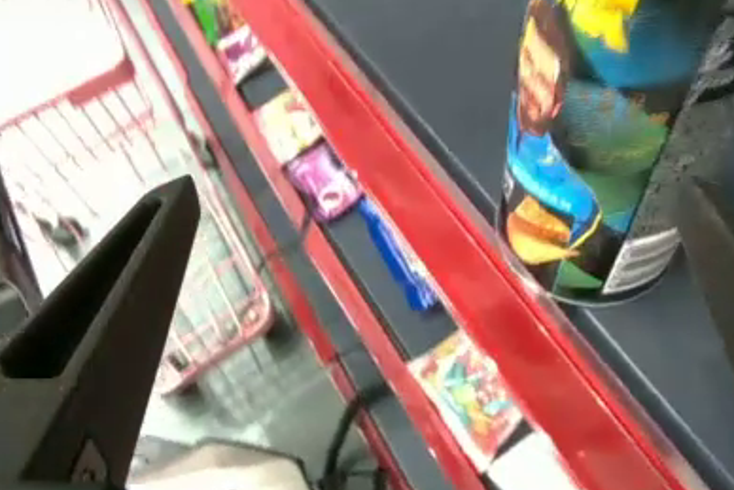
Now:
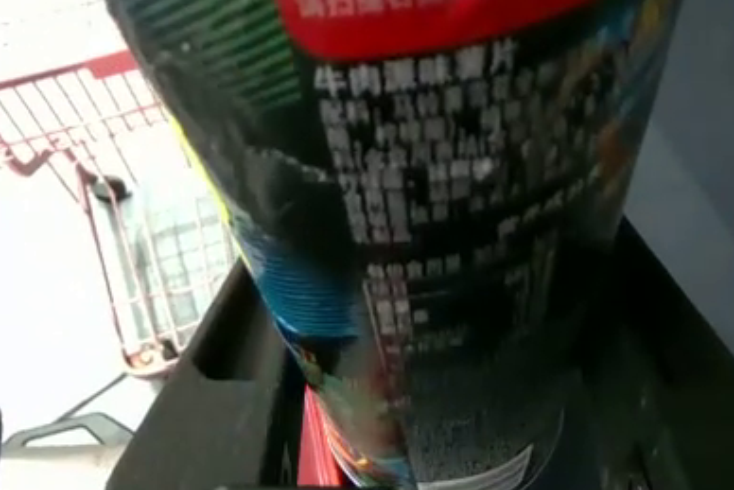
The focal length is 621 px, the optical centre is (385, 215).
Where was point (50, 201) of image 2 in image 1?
hidden
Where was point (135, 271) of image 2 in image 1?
hidden
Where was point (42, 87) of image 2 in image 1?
[22, 129]
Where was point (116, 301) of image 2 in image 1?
hidden
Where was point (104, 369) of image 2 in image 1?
hidden
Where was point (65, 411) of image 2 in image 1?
hidden
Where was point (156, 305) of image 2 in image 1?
hidden
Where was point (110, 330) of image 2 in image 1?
hidden
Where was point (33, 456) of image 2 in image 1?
out of view
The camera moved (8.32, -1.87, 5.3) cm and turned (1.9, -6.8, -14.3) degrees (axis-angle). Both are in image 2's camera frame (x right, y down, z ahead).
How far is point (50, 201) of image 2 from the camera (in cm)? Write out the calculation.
Same point in image 1: hidden, so can't triangulate
Depth by eye ≈ 128.0 cm
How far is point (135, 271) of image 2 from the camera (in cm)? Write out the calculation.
Same point in image 1: hidden, so can't triangulate
Depth by eye ≈ 121.5 cm
